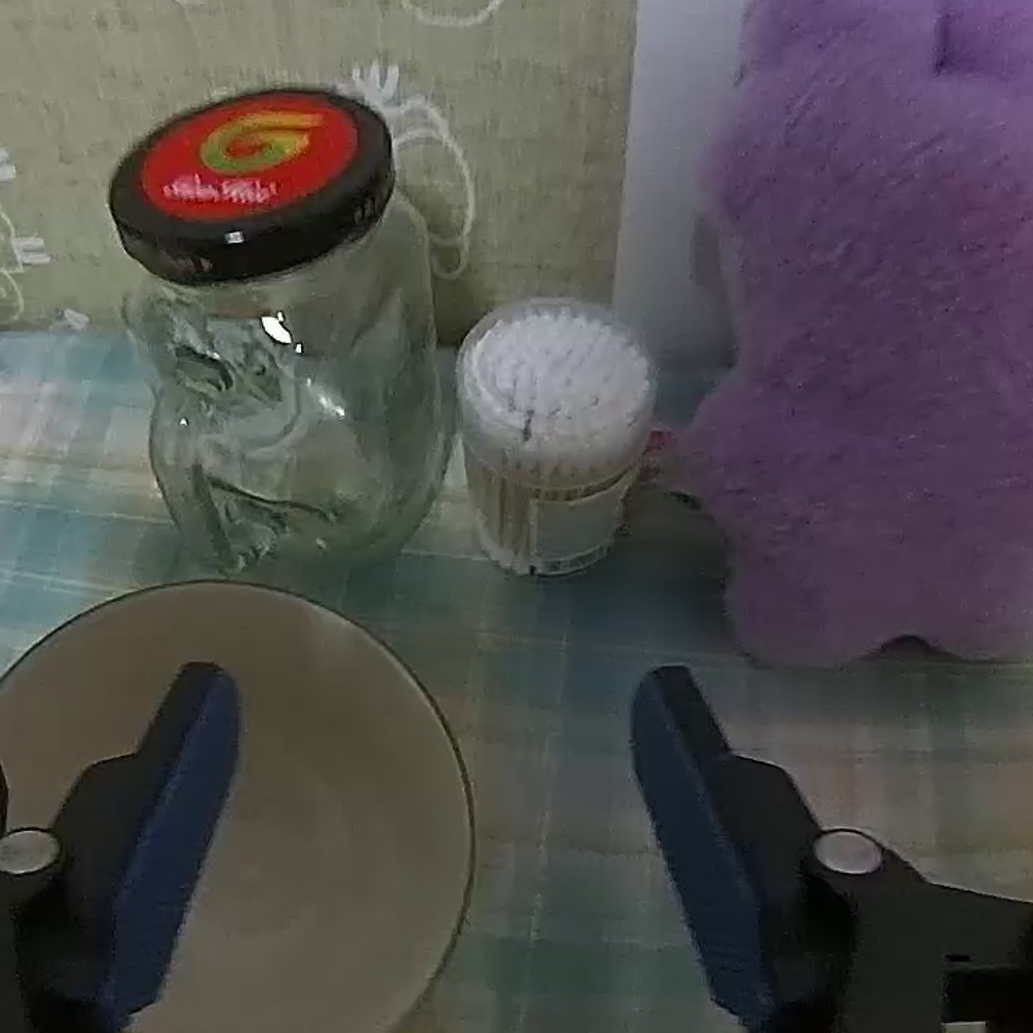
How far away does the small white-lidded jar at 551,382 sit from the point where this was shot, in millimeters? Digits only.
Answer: 235
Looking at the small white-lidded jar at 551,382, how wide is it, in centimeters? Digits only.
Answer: 5.1
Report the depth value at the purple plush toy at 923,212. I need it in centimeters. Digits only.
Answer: 17.9
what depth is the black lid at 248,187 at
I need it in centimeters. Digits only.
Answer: 18.8
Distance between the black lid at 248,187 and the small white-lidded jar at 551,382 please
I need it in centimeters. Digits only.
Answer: 9.8
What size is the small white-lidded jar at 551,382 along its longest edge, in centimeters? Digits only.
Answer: 8.6
